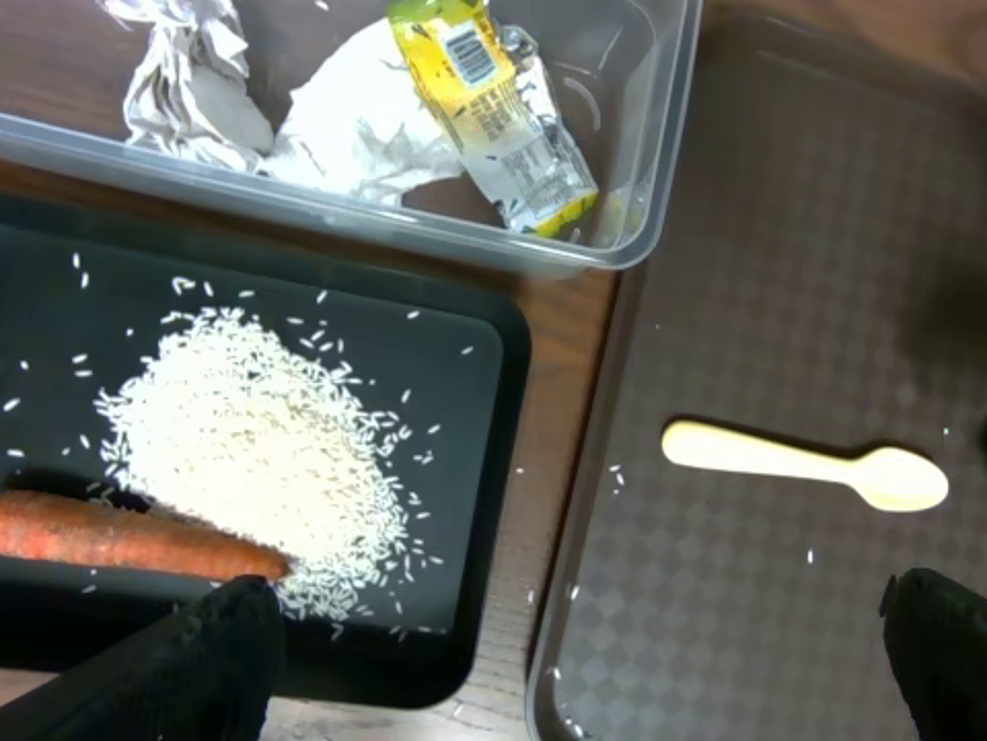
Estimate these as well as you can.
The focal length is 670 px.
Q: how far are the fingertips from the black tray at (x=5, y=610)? 33.3 centimeters.
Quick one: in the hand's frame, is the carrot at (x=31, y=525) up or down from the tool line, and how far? 11.0 centimeters down.
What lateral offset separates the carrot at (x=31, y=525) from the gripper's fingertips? 23.2 centimeters left.
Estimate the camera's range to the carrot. 28.0 centimeters.
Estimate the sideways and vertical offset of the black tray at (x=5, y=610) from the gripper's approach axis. 25.6 centimeters left, 15.4 centimeters down.
